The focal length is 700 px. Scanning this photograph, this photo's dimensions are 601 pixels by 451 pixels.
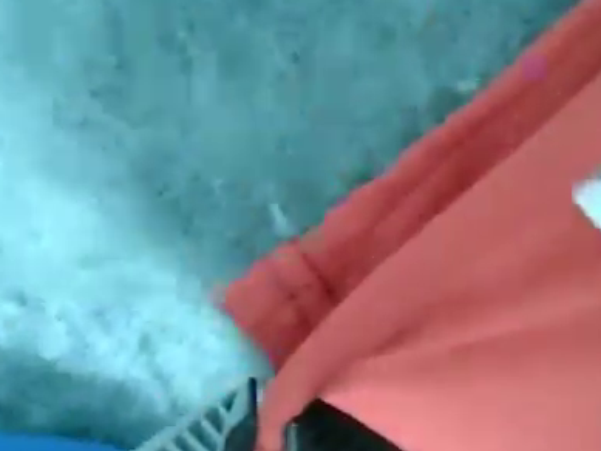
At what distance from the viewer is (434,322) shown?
0.130m

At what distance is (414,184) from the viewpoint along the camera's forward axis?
0.416 ft

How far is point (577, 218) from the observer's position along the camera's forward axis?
0.124 meters

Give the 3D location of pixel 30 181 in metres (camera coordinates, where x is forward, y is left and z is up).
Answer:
(0.132, 0.050, 0.008)

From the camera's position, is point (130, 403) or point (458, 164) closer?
point (458, 164)

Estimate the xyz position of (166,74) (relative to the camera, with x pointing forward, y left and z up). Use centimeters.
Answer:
(12.6, 2.4, 2.6)

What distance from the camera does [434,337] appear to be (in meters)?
0.132

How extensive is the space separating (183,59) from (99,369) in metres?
0.067

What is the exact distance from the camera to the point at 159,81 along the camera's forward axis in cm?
12.6

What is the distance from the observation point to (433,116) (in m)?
0.129

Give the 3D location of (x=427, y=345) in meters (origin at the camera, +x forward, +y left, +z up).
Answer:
(0.132, -0.024, -0.023)

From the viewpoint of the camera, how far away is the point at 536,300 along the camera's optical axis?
12.9 cm

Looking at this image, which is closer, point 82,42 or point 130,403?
point 82,42

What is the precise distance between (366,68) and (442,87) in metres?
0.014

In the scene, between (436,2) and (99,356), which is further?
(99,356)

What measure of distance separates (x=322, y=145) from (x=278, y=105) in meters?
0.011

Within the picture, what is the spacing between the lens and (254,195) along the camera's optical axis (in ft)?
0.440

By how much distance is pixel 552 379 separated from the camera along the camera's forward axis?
135 millimetres

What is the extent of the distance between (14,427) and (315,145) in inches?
3.57

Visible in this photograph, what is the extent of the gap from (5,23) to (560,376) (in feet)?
0.393

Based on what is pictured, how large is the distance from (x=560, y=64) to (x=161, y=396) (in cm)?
10.3
